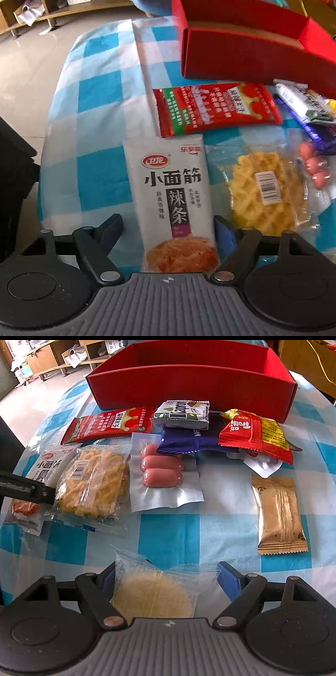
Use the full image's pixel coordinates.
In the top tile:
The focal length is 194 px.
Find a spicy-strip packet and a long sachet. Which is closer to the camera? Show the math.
Spicy-strip packet: at (174, 196), depth ≈ 14.2 cm
Long sachet: at (215, 109), depth ≈ 17.8 cm
Depths: 14.2 < 17.8
Answer: spicy-strip packet
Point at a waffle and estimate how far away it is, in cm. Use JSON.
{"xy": [267, 188], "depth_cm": 13.5}
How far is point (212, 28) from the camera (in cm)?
24.9
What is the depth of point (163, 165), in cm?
15.1
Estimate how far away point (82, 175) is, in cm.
17.0
